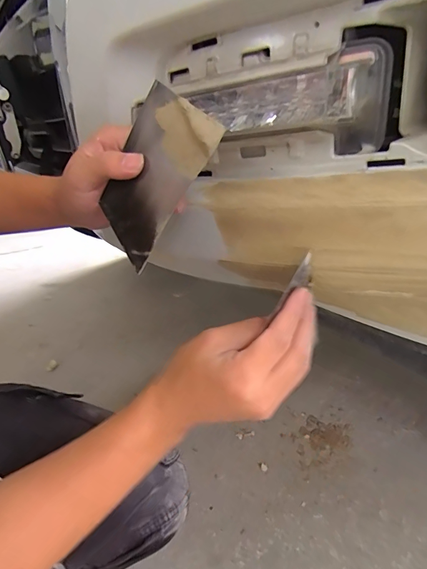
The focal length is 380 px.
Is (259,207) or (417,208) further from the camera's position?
(259,207)

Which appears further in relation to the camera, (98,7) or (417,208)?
(98,7)

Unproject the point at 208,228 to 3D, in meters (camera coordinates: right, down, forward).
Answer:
(-0.005, -0.050, 0.343)

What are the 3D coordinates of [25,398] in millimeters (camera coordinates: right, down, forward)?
(-221, 134, 451)

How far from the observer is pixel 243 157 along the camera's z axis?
0.33m

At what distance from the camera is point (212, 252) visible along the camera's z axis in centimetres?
35.9

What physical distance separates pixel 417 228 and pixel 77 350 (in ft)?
3.48

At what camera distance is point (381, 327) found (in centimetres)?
46.1

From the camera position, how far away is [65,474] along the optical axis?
0.29 m

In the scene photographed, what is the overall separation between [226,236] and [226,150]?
0.245ft

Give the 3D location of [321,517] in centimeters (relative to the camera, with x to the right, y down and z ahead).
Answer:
(17.8, 38.5, 63.1)

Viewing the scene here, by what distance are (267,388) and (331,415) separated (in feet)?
2.09

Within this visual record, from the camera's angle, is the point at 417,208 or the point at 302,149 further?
the point at 302,149

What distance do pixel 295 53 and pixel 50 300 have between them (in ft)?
4.55

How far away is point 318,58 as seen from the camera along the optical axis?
0.26m

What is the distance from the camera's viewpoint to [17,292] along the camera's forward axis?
1.64 metres

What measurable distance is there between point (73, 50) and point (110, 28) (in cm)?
4.7

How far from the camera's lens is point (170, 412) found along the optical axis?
29.2 cm

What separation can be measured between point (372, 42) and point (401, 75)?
0.04 meters

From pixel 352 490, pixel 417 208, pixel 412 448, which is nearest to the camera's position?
pixel 417 208

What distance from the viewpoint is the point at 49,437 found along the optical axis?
0.41m

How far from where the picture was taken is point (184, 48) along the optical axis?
12.46 inches

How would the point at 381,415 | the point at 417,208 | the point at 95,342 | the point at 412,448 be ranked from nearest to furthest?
the point at 417,208
the point at 412,448
the point at 381,415
the point at 95,342
